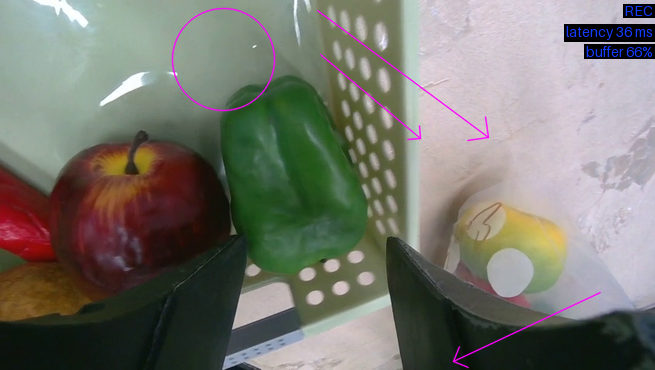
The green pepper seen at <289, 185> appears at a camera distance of 5.7 inches.
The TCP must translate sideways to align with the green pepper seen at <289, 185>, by 0.4 inches to the left.
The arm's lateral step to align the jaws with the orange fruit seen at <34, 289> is 4.8 inches to the left.
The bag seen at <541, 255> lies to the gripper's right.
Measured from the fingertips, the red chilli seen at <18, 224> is 5.3 inches away.
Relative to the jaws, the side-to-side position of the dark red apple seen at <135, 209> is 2.7 inches to the left.
